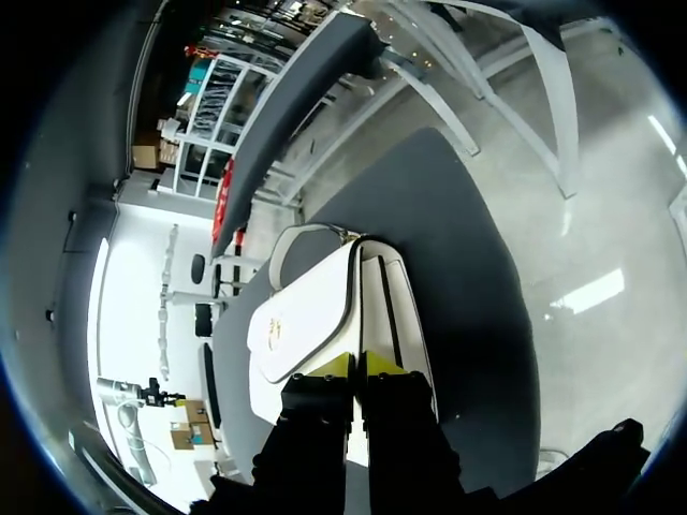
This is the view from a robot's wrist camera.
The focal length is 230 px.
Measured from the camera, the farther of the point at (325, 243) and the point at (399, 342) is the point at (325, 243).
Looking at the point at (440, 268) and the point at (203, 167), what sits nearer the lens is the point at (440, 268).
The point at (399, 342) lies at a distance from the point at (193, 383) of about 132.2 in.
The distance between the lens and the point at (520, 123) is 25.4 in.
